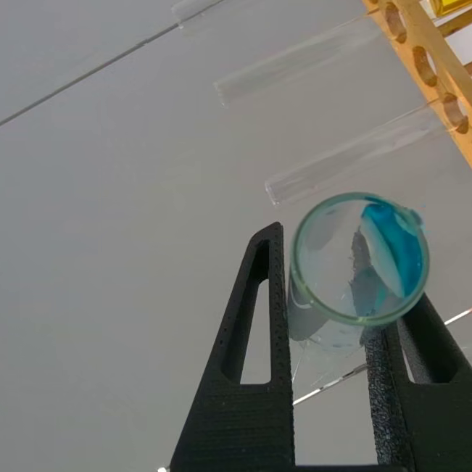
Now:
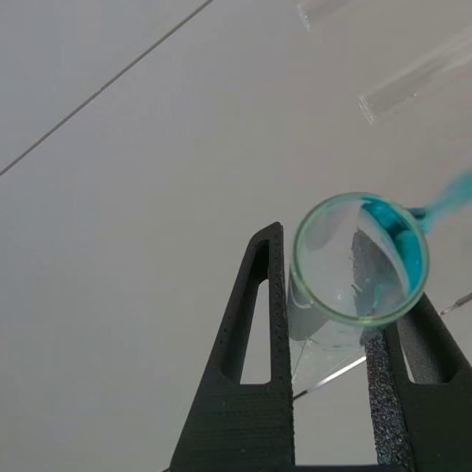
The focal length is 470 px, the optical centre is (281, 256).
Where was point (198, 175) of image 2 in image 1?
[110, 217]
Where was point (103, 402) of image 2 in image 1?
out of view
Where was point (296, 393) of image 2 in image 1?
hidden
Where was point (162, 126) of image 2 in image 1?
[78, 162]
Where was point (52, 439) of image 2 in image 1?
out of view
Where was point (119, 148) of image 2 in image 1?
[29, 179]
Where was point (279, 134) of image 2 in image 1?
[198, 186]
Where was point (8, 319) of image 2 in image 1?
out of view
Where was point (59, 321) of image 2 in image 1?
out of view
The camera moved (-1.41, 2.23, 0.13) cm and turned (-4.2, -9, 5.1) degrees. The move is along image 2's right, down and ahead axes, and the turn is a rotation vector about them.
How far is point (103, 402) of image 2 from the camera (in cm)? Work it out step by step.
Match in image 1: out of view, so can't triangulate
Depth: about 49.6 cm
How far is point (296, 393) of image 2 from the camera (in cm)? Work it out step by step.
Match in image 1: hidden, so can't triangulate
Depth: about 44.3 cm
